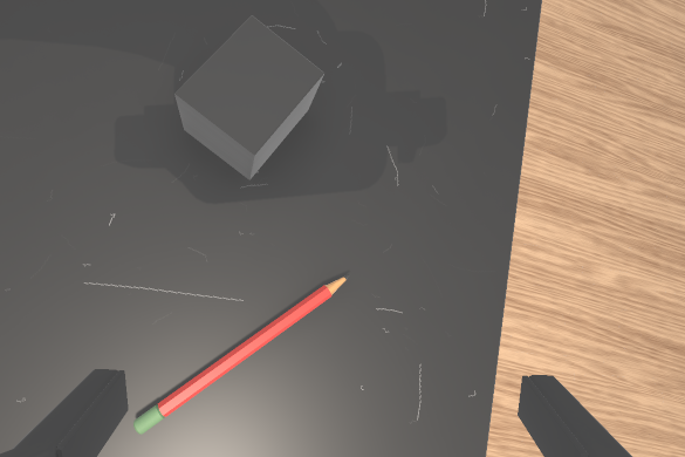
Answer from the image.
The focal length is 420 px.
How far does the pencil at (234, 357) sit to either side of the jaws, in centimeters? Left by 5.3 centimeters
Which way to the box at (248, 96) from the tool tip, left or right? Left
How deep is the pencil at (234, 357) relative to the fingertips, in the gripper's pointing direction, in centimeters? ~12.2 centimeters
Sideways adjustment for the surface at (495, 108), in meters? Right by 0.137 meters
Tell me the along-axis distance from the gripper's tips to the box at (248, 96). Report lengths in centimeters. ~13.8 centimeters
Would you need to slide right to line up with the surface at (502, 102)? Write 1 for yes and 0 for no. 1
